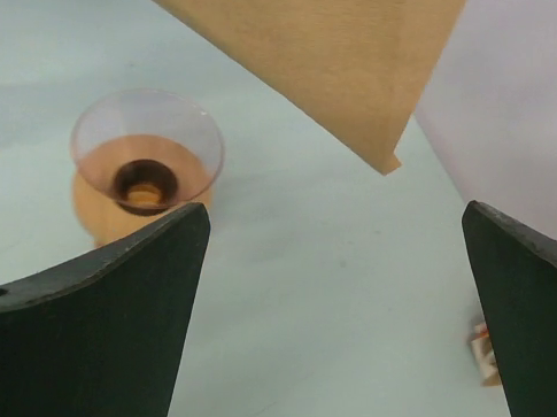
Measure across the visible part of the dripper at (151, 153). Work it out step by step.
Actual size ~ 13.5 cm
Edge pixels: (73, 182), (219, 128)
Size in pixels = sqrt((219 - 73)**2 + (182 - 128)**2) = 156 px
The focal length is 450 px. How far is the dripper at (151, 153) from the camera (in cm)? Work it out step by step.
Depth = focal length * actual size / size in pixels = 450 * 13.5 / 156 = 38.9 cm
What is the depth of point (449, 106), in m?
0.787
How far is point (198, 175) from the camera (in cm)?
43.5
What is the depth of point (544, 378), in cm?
9.3
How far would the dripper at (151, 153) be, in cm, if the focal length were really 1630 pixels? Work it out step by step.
Depth = focal length * actual size / size in pixels = 1630 * 13.5 / 156 = 141.1 cm
